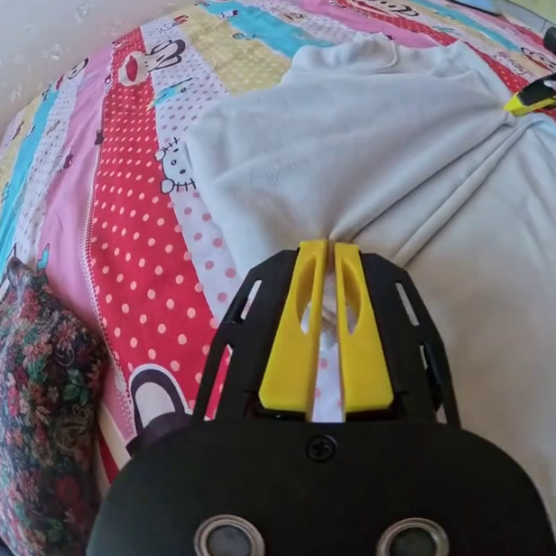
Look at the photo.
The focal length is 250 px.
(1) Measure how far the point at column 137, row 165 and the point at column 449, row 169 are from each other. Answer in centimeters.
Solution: 38.3
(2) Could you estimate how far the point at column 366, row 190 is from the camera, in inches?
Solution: 8.3
